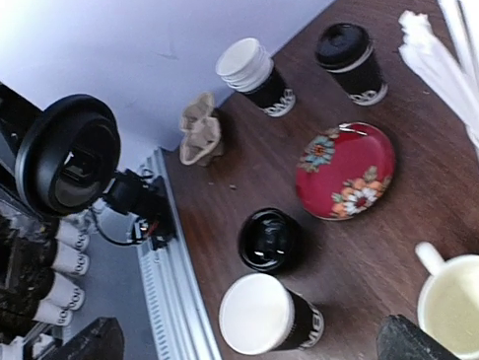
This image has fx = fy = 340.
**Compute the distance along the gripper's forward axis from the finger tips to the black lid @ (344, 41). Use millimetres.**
409 mm from the fingertips.

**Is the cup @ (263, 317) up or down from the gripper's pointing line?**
It's down in the gripper's frame.

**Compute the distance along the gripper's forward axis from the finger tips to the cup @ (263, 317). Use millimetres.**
164 mm from the fingertips.

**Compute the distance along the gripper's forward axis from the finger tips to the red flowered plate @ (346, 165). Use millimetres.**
371 mm from the fingertips.

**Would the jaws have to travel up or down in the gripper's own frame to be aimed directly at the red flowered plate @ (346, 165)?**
It's down.

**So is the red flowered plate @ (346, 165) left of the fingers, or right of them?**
From what I can see, right.

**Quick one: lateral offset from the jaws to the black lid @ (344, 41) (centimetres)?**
Close to 13.7 cm to the right.

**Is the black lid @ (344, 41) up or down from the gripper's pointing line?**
The gripper should go up.

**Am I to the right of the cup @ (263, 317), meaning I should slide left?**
No.

